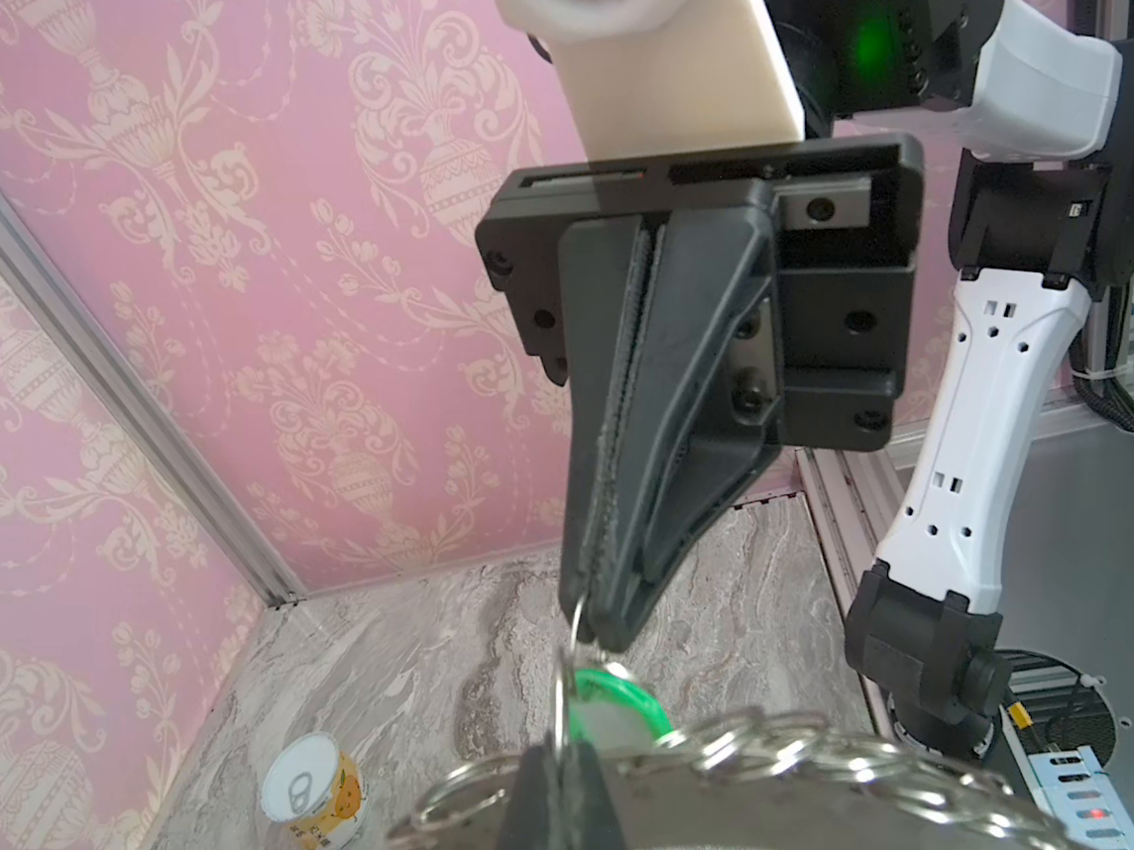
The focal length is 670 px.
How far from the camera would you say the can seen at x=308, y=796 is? approx. 23.0 inches
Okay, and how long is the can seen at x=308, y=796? approx. 3.8 inches
